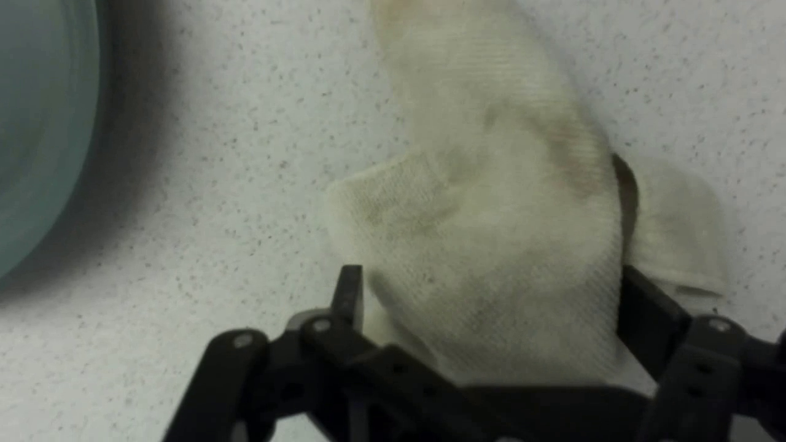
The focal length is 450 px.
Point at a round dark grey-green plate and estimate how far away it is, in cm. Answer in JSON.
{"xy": [37, 123], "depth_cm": 20.1}
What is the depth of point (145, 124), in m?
0.20
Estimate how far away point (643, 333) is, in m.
0.14
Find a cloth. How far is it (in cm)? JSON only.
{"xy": [491, 232], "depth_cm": 17.0}
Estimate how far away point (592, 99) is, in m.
0.20
